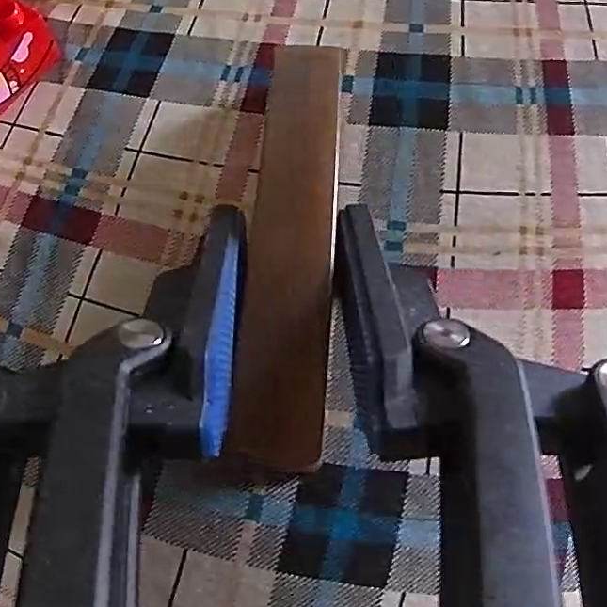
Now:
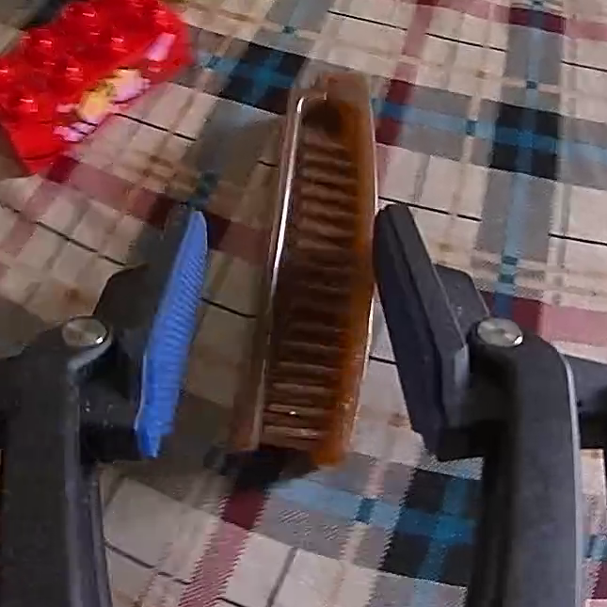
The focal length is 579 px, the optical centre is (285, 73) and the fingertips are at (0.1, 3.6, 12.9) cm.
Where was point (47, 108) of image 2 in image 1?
out of view
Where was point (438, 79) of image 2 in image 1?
[311, 36]
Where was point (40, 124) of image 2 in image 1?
out of view
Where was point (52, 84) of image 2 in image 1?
out of view
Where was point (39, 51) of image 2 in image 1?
out of view
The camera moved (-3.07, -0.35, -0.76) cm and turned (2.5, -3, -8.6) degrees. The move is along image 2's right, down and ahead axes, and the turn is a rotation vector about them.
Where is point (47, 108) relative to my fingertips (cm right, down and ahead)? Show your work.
In image 1: out of view, so can't triangulate
Depth by eye ≈ 14.9 cm
Right of the camera ≈ -6.5 cm
Down from the camera ≈ 1.0 cm
Offset = (right, down, depth) − fingertips = (-6.5, 1.0, 14.9) − (0.1, 3.6, 12.9) = (-6.6, -2.6, 2.0) cm
Is that point where the fingertips would close? no
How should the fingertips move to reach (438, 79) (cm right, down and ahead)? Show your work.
In image 1: (311, 36)
Lens distortion: small
With the camera's turn undone = (311, 36) rotated by (-2.5, 3, 8.6) degrees = (345, 68)
Shift in x = 345 − 438 = -93 px
Pixels from centre = 345 − 285 = 60 px
Depth = (focal length × move right − pixels from centre × move ahead) ÷ shift = (579 × (-3.07) − 60 × (-0.76)) ÷ (-93) = (-1777.53 − (-45.6)) ÷ (-93) = -1731.93 ÷ (-93) = 18.6 cm
Right of the camera = (x − centre x) × depth ÷ focal length = (438 − 285) × 18.6 ÷ 579 = 4.9 cm
Down from the camera = (y − centre y) × depth ÷ focal length = (79 − 73) × 18.6 ÷ 579 = 0.2 cm
Offset = (right, down, depth) − fingertips = (4.9, 0.2, 18.6) − (0.1, 3.6, 12.9) = (4.8, -3.4, 5.7) cm
Is that point where the fingertips would close? no
